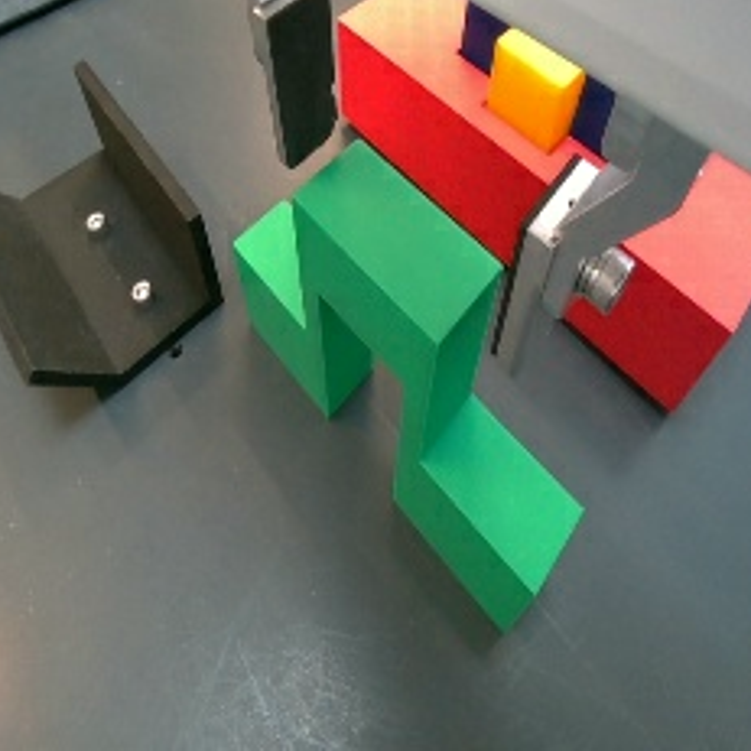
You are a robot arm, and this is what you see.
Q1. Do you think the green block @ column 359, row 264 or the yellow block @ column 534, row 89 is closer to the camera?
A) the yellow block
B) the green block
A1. B

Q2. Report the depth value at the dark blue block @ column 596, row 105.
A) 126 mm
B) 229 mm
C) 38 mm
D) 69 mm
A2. B

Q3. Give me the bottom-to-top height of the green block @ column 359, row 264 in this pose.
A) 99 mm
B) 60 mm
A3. A

